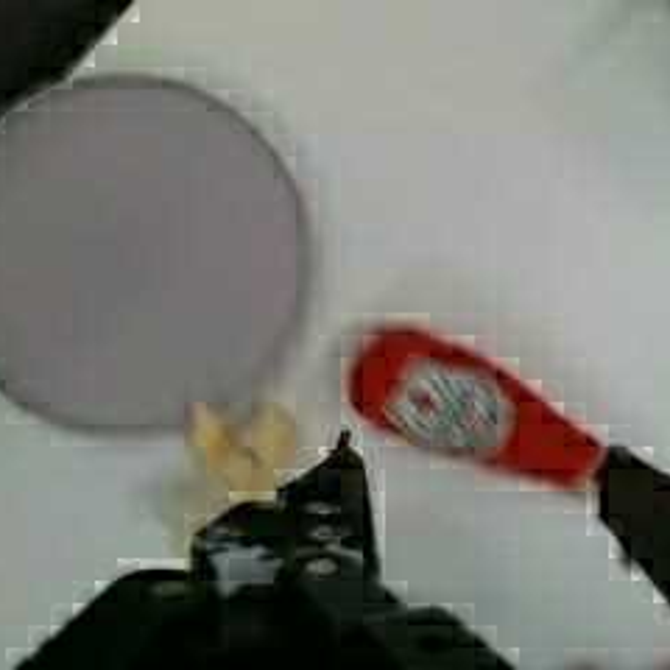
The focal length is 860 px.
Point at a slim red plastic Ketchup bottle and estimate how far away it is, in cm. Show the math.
Location: (431, 392)
Edge pixels: (459, 456), (495, 368)
Size in pixels = sqrt((495 - 459)**2 + (456 - 368)**2) = 95 px
Actual size ~ 6.3 cm
Depth = focal length * actual size / size in pixels = 860 * 6.3 / 95 = 57.0 cm
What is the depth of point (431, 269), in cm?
58.9
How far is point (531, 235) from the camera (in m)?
0.593
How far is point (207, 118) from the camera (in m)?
0.574
